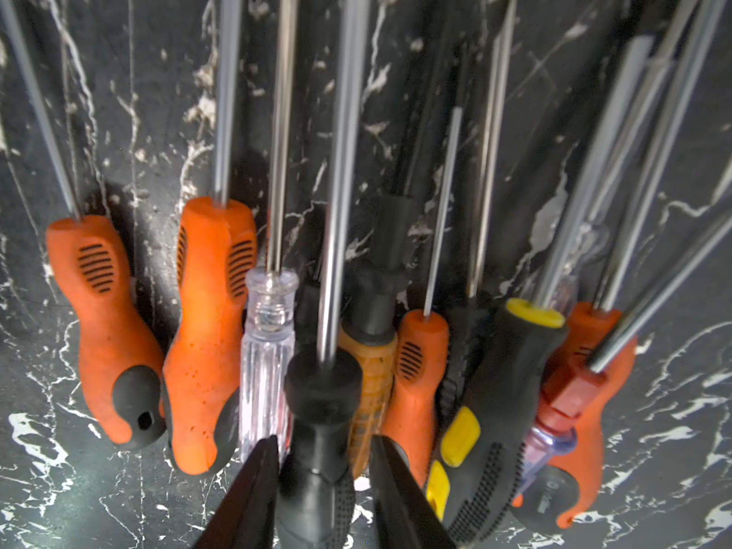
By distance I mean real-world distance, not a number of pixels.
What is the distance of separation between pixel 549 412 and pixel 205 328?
0.11m

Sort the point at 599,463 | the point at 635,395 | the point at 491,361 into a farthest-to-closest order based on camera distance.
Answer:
the point at 635,395
the point at 599,463
the point at 491,361

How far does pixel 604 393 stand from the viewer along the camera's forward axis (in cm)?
11.1

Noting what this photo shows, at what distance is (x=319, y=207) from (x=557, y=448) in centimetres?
10.5

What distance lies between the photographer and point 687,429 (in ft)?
0.53

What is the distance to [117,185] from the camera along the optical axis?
0.08 m

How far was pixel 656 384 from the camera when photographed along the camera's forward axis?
14.6cm

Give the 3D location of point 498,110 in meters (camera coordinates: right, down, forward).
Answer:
(0.031, -0.037, 0.079)

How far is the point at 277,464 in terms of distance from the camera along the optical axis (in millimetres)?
89

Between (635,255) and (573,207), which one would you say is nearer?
(573,207)

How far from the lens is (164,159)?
8.2 centimetres

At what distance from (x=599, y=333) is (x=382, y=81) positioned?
9.6 cm

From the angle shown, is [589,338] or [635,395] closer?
[589,338]

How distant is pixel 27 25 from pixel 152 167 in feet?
0.12

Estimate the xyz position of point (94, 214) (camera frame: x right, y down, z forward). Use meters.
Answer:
(-0.086, -0.018, 0.087)

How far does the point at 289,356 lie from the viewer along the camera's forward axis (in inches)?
3.68

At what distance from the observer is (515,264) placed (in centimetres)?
11.1

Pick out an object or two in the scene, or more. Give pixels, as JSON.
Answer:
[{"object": "black-handled screwdriver", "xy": [320, 395]}]
